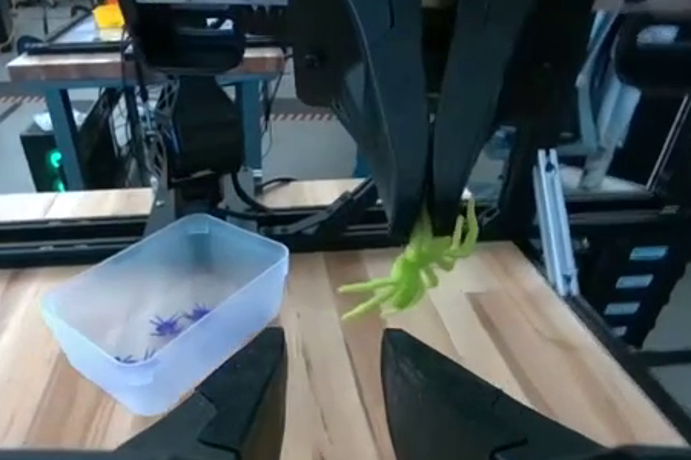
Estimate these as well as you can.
What's the sideways correction so the jaws line up with the tiny purple spider at (165, 325)?
A: 0.131 m to the right
B: 0.131 m to the left

B

Tell me whether the jaws would still fall short of the tiny purple spider at (165, 325) once pushed 0.56 m along their axis.
A: Yes
B: No

B

